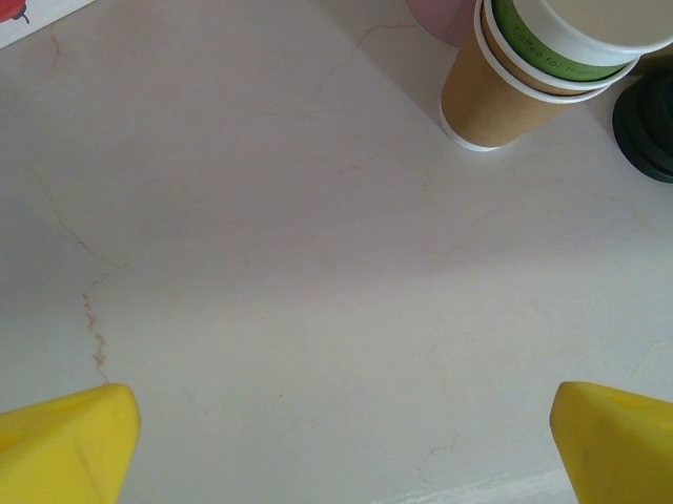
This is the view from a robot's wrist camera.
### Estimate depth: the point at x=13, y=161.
About 26.2 centimetres.

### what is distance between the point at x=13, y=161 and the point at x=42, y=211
About 3.9 centimetres.

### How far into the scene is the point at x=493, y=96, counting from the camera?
About 23.3 centimetres.

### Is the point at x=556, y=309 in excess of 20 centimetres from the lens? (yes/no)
Yes.

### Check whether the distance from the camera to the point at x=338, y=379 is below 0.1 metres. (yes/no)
No.

